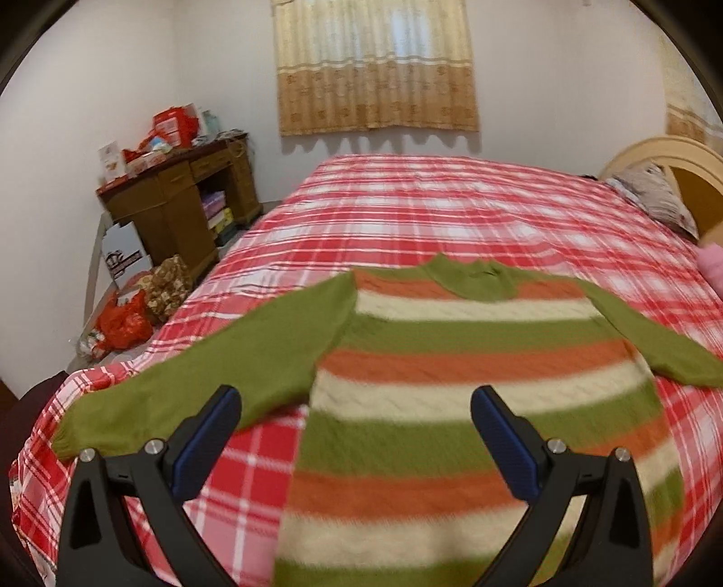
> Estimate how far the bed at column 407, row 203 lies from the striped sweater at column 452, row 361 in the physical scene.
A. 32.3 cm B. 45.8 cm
B.
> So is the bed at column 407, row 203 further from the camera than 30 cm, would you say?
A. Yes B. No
A.
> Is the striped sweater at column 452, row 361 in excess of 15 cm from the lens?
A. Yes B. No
A.
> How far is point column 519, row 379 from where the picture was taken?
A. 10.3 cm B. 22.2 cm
B.
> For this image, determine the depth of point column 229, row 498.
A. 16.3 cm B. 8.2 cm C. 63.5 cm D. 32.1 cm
A.
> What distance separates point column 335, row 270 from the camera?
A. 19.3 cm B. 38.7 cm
B.
